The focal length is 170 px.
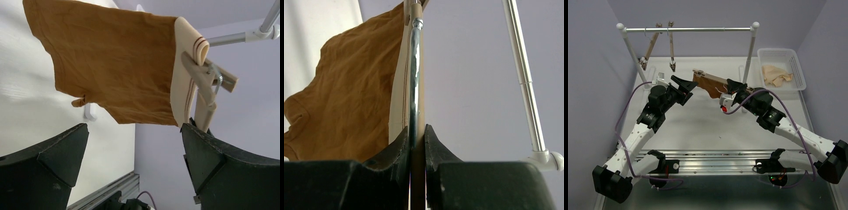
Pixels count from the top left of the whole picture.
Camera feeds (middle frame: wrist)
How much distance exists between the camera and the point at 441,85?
0.608m

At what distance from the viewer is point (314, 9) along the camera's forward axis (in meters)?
0.473

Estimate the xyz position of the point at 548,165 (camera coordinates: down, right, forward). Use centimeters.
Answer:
(9.5, 19.8, 27.4)

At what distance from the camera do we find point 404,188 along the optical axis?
0.071m

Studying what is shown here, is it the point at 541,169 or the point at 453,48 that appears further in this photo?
the point at 453,48

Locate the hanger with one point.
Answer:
(415,78)

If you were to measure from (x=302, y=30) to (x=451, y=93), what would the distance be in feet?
1.496

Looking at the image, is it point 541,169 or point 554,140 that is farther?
point 554,140

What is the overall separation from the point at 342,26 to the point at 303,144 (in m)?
0.470

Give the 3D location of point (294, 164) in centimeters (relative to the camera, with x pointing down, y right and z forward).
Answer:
(1.2, -2.6, 3.4)

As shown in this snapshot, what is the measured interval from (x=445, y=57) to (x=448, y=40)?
0.058m

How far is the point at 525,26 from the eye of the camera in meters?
0.507

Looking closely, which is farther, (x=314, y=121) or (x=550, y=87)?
(x=550, y=87)

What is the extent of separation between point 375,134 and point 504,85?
0.481 metres

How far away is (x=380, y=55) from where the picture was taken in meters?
0.214

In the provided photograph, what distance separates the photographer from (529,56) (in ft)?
1.684

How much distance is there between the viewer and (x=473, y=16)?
0.546 metres

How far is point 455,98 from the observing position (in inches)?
23.55
